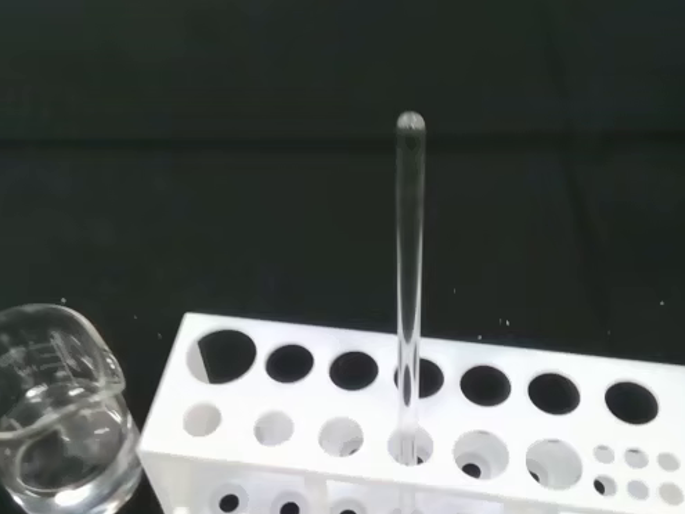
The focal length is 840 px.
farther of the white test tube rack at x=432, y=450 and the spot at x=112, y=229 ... spot at x=112, y=229
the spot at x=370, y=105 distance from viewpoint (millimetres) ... 609
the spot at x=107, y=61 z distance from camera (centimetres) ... 65.3
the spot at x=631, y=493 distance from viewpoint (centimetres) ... 32.7
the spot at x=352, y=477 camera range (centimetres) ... 33.6
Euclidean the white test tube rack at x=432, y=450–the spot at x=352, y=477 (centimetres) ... 3.4
